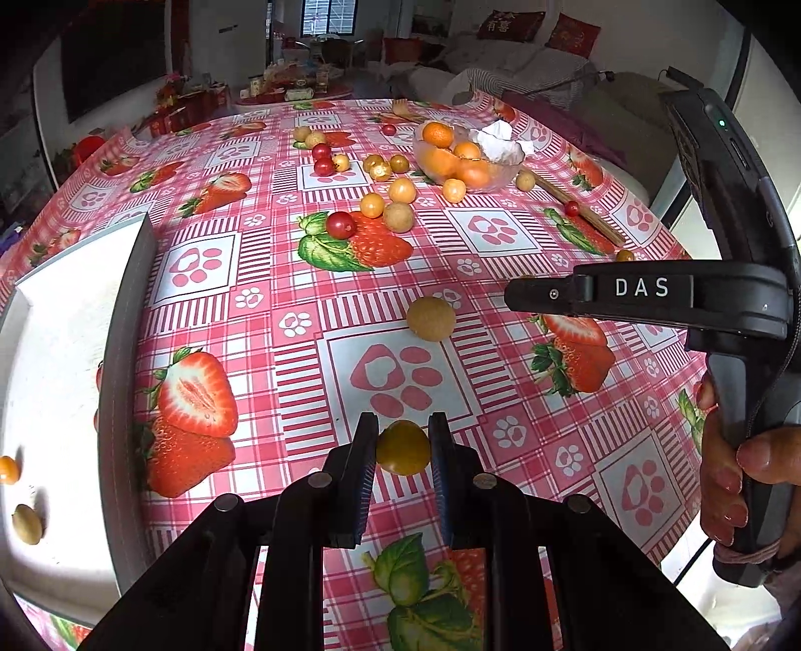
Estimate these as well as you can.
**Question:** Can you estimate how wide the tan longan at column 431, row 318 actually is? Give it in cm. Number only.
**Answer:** 2.8

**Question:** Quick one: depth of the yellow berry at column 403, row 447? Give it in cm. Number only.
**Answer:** 11.0

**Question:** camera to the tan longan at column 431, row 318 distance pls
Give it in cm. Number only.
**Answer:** 16.7

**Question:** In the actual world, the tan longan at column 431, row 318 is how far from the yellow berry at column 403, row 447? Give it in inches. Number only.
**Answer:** 3.1

